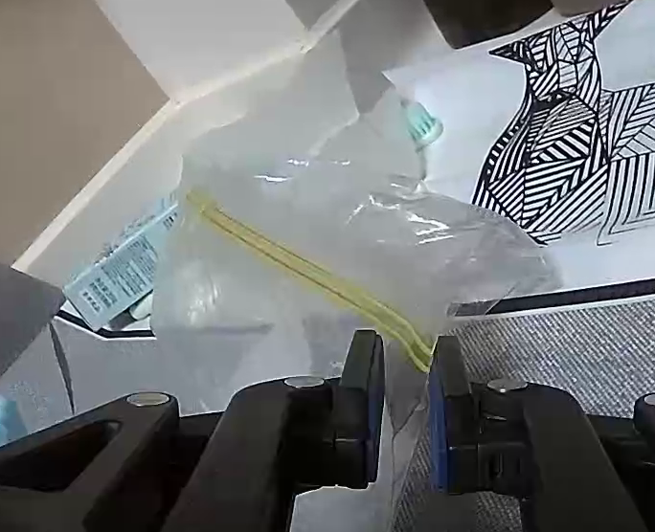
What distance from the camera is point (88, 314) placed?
15.01 inches

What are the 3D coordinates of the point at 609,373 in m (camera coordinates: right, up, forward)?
(0.063, -0.025, 0.152)

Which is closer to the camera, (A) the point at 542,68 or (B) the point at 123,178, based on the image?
(A) the point at 542,68

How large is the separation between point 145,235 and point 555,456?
32.5 centimetres

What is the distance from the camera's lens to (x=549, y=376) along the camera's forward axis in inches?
6.48

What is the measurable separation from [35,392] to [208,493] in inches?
13.06

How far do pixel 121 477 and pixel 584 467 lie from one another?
51 millimetres

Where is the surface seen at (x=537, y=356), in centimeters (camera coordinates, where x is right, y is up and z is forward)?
(5.1, -2.3, 17.2)

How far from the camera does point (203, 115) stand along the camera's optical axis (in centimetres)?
47.6

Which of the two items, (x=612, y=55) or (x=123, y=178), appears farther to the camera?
(x=123, y=178)

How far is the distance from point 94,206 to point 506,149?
1.018 feet

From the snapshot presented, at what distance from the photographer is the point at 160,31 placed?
1.532 feet

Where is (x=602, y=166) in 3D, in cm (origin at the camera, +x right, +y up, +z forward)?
(8.5, 3.0, 21.1)

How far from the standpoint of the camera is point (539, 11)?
0.371 metres

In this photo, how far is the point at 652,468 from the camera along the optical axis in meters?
0.077

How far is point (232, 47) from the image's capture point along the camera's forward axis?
447mm

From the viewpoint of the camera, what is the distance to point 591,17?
0.270 meters

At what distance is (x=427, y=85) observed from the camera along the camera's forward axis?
0.334m

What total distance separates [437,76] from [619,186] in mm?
157

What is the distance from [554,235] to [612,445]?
0.128 m
